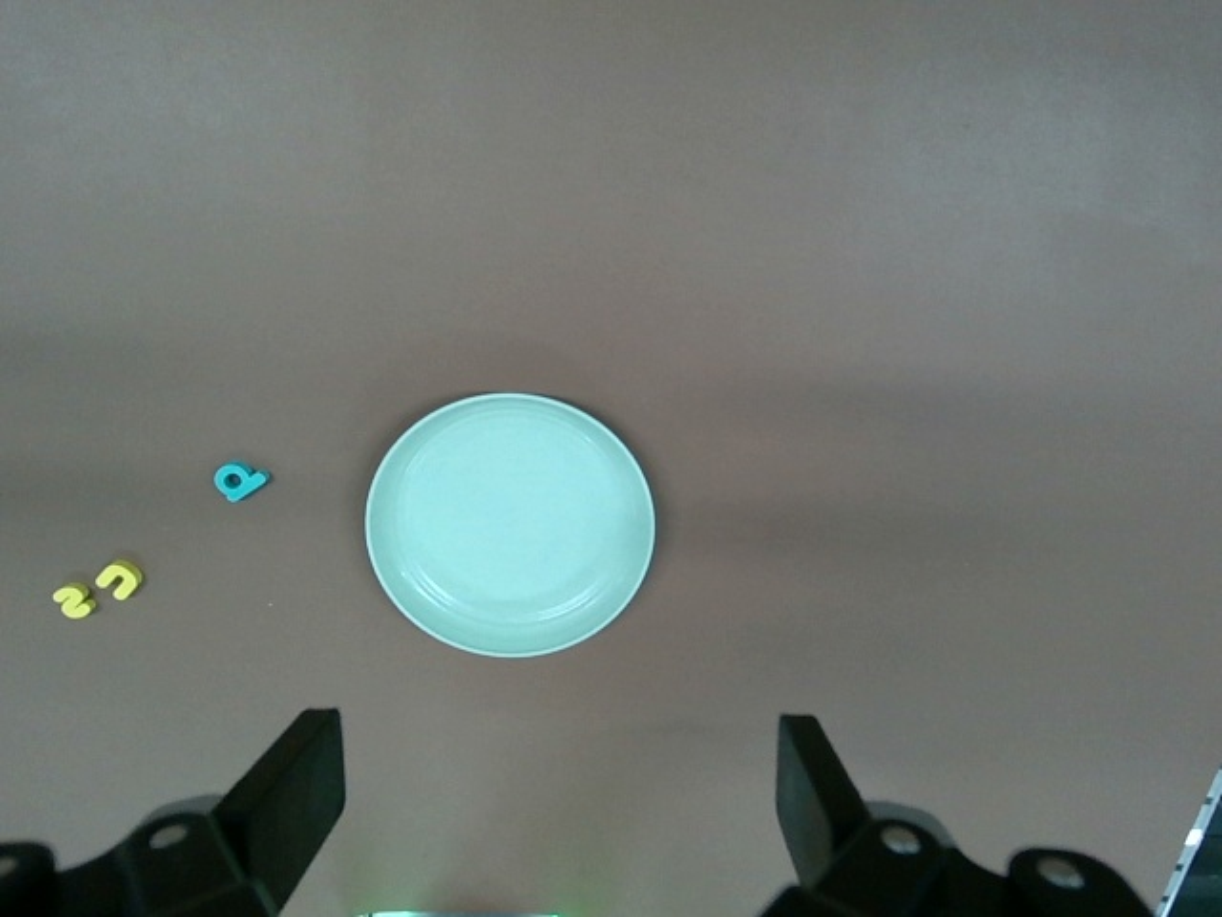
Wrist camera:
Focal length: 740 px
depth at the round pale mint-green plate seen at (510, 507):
52.8 centimeters
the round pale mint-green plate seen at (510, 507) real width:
19.7 centimeters
